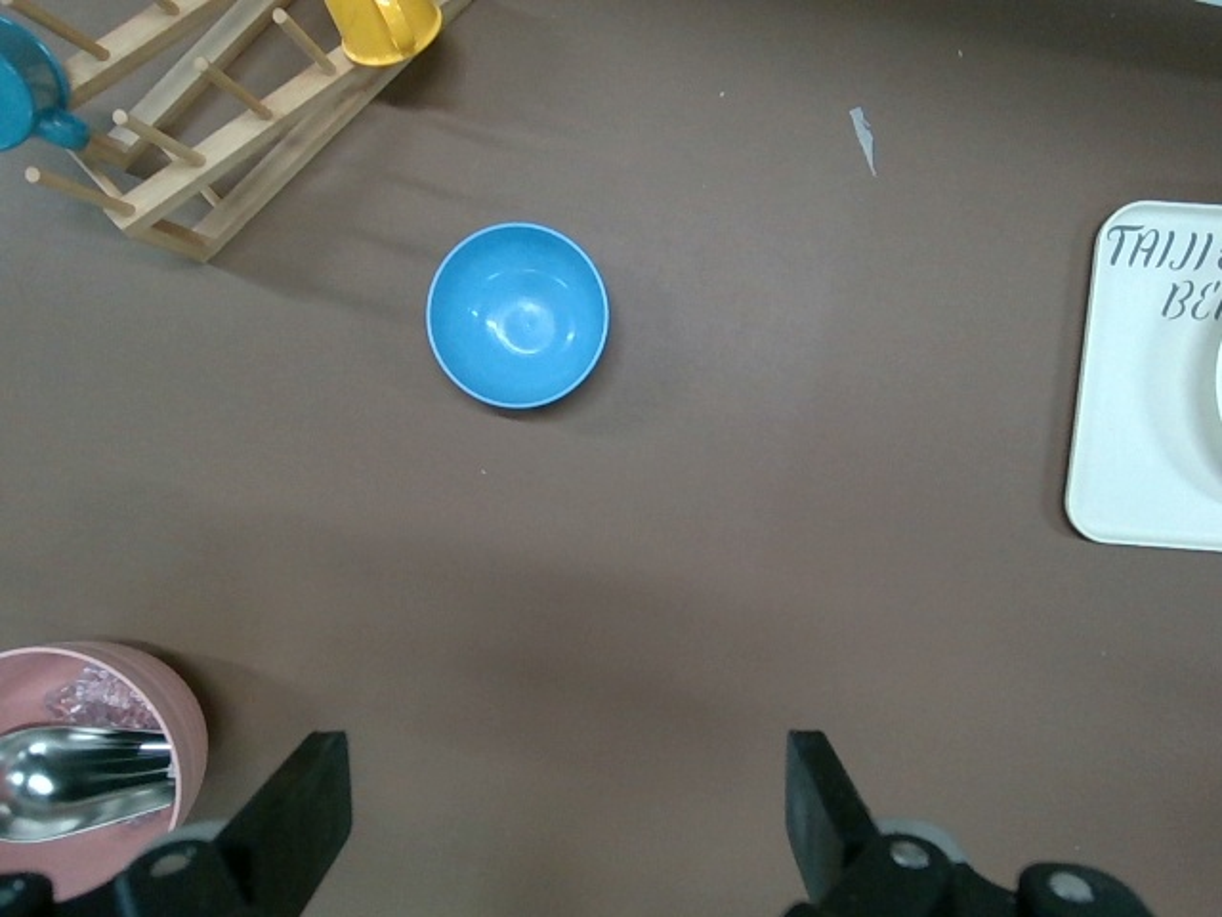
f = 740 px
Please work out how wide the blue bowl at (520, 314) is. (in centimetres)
13.5 centimetres
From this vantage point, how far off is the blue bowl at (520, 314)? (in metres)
0.581 metres
